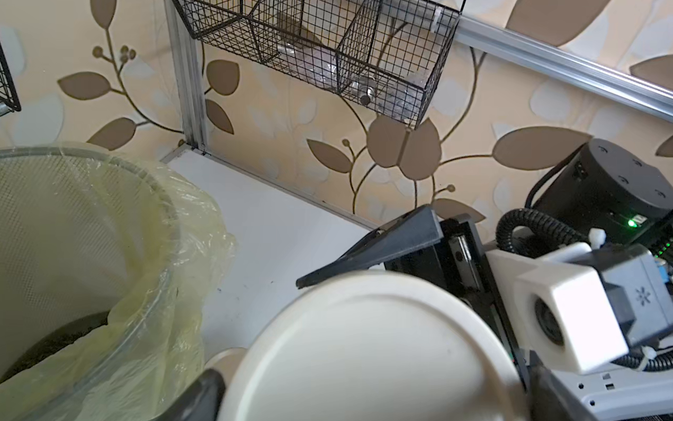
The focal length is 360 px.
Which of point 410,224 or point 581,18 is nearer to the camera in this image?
point 410,224

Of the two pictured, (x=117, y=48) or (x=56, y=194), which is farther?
(x=117, y=48)

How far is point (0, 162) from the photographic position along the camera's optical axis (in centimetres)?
37.8

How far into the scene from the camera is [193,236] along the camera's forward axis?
0.34 meters

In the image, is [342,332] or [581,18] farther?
[581,18]

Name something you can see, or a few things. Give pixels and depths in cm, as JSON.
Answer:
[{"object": "yellow liner", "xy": [178, 311], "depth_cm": 31.0}]

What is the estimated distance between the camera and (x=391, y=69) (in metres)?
0.55

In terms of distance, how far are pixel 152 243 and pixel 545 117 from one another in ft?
1.82

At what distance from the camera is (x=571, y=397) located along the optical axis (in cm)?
7.4

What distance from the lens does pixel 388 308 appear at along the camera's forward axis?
3.33 inches

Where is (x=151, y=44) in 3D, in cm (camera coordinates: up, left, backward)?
(28.6, 33.1, -67.3)

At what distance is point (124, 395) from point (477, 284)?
263 millimetres

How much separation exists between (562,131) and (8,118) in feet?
2.61

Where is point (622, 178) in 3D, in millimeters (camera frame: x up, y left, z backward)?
(17, -165, -185)

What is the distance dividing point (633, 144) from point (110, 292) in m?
0.77

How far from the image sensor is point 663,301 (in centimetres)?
13.0

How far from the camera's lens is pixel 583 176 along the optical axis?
200mm

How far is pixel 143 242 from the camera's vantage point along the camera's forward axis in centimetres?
42.5
